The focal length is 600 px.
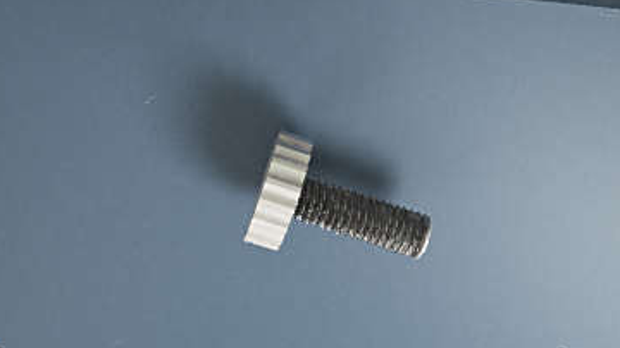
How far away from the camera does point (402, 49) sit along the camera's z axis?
14.7cm

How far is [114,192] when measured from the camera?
0.549 ft

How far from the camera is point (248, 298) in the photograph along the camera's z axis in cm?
18.0

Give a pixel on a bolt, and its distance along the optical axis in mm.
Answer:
(328,205), 146 mm

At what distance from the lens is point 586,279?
172 millimetres

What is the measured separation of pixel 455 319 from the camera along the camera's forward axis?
0.591 ft

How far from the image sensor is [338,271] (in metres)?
0.175

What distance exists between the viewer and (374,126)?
0.511 feet
